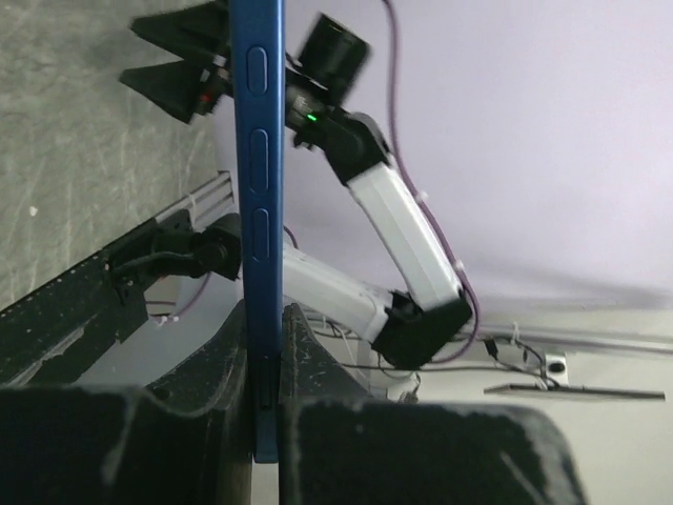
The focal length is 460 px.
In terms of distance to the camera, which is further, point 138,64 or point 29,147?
point 138,64

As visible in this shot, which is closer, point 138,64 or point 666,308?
point 138,64

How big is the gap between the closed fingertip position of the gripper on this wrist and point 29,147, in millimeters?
392

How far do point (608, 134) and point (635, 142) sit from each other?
46 mm

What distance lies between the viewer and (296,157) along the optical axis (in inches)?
32.56

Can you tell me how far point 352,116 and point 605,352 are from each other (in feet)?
2.18

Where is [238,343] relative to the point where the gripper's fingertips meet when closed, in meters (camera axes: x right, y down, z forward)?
(-0.001, 0.002, -0.047)

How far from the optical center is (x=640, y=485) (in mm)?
1123

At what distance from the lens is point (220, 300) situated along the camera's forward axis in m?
0.84

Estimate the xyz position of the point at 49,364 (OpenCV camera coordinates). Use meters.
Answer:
(-0.290, 0.114, 0.431)

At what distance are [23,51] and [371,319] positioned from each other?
466mm

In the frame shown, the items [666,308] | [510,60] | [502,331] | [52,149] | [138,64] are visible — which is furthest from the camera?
[666,308]

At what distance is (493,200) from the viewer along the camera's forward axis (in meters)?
0.85

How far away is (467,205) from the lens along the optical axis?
855mm

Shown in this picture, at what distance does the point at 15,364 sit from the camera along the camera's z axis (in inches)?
15.43

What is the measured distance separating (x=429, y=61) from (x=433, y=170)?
0.18 meters

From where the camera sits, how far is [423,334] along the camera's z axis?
21.76 inches

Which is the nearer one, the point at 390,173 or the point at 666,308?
the point at 390,173

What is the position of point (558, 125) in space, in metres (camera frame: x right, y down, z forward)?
(0.362, -0.208, 0.779)

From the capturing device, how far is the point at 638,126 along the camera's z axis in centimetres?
77.2

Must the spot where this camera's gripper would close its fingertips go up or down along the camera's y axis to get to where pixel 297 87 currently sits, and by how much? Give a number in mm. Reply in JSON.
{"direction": "up", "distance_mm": 193}

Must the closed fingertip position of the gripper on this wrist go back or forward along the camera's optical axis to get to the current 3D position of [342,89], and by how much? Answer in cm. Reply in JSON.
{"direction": "forward", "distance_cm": 33.3}

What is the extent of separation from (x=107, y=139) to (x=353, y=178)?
0.29 meters

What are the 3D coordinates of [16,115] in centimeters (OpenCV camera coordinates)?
(-29.4, -12.7, 38.8)

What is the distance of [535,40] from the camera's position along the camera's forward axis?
72.2 centimetres

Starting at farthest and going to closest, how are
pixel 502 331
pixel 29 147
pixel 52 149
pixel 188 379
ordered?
1. pixel 502 331
2. pixel 52 149
3. pixel 29 147
4. pixel 188 379

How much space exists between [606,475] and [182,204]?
45.03 inches
